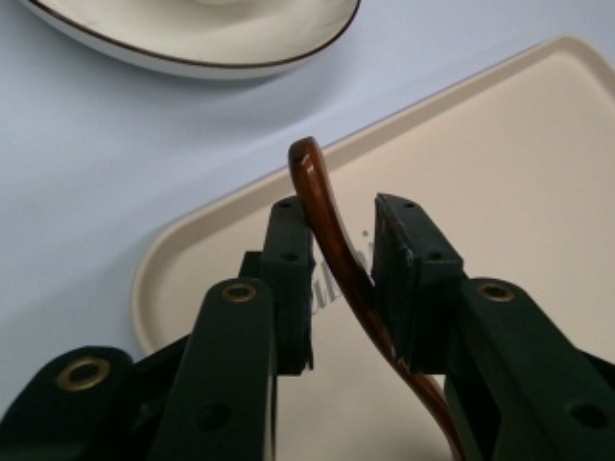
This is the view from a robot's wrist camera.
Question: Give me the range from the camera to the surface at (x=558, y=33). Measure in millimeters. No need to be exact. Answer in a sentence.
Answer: It's 335 millimetres away.

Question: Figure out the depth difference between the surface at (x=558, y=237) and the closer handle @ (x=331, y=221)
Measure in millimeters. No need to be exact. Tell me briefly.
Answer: About 148 millimetres further away.

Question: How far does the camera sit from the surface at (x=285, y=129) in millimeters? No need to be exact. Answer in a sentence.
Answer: Its depth is about 203 millimetres.

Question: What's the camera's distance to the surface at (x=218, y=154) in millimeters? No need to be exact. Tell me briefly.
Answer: Depth: 186 millimetres.

